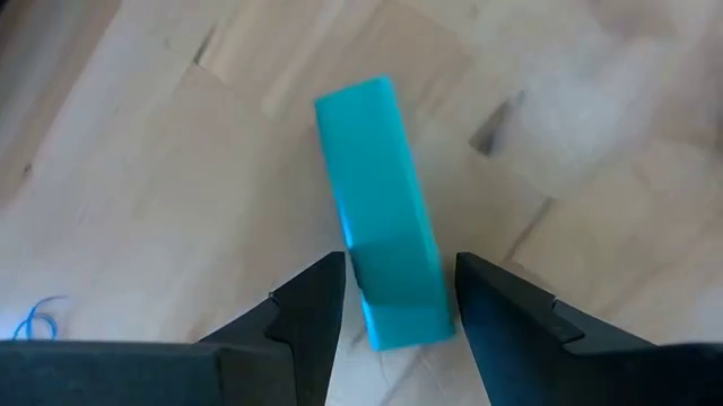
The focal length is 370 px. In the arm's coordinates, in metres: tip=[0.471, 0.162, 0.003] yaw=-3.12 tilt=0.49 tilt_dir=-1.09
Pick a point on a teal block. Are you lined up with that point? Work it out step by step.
Teal block: pixel (379, 203)
Where the gripper would land: (398, 270)
Error right in the image: about -0.004 m
Error up in the image: about 0.019 m
Image right, in the arm's axes = (cos(yaw), sin(yaw)) = (cos(-3.12), sin(-3.12)) = (-1.000, -0.022)
Image up, in the arm's axes = (-sin(yaw), cos(yaw)) = (0.022, -1.000)
Move = error right * image right + error up * image up = -0.004 * (-1.000, -0.022) + 0.019 * (0.022, -1.000) = (0.004, -0.019) m
Goal = tip + move = (0.471, 0.162) + (0.004, -0.019) = (0.475, 0.143) m
Distance to move = sqrt(0.004^2 + (-0.019)^2) = 0.019 m
Lined up (within 0.02 m)? 0.019 < 0.02, so yes
